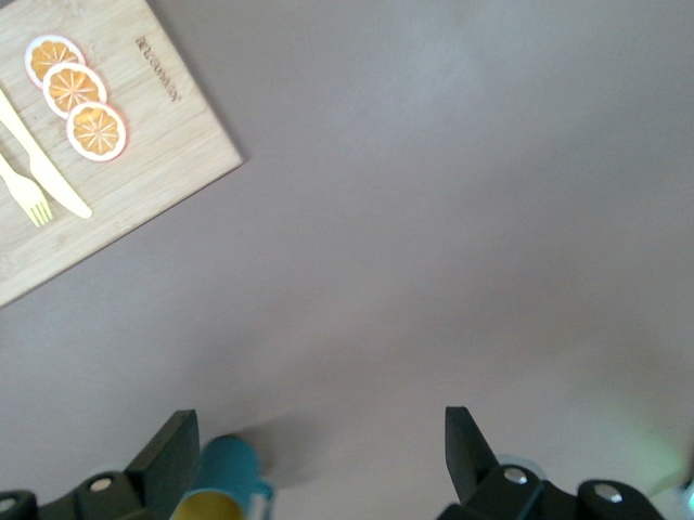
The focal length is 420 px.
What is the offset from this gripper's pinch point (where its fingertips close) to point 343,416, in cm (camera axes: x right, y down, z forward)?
(0.3, 13.2, 35.3)

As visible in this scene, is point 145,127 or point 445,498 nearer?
point 145,127

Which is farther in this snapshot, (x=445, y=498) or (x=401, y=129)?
(x=445, y=498)

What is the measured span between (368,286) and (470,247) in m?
0.128

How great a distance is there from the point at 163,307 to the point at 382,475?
1.124 feet

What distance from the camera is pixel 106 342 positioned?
1.569 ft

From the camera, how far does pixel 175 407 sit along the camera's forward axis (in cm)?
49.7

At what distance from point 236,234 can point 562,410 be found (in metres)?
0.464

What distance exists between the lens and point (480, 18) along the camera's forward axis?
45.2 centimetres

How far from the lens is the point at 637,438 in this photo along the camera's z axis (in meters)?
0.554

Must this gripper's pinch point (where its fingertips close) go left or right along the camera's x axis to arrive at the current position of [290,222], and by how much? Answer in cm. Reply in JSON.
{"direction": "left", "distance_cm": 5.6}

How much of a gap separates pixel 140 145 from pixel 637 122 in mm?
555

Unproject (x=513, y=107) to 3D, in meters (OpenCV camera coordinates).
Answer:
(0.185, -0.174, 0.470)

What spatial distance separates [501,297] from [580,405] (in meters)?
0.188

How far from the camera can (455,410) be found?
142 millimetres

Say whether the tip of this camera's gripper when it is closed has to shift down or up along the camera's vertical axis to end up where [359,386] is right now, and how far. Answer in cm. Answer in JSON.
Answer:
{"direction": "down", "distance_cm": 9.2}

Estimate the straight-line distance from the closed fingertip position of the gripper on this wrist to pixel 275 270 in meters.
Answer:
0.329

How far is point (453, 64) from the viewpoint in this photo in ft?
1.503

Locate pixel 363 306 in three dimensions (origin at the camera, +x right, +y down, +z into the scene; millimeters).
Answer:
(17, 52, 496)

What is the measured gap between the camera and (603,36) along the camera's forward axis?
0.465 metres

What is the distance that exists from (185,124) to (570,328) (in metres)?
0.508

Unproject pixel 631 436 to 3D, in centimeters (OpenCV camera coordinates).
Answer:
(37.6, 23.2, 55.3)

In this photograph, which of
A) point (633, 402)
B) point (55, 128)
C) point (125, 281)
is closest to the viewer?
point (55, 128)

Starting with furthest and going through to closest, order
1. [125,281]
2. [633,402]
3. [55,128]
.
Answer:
[633,402] > [125,281] > [55,128]

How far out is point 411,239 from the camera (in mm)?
487

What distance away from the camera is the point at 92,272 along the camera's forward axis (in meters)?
0.463

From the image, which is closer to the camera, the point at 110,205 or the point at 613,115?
the point at 110,205
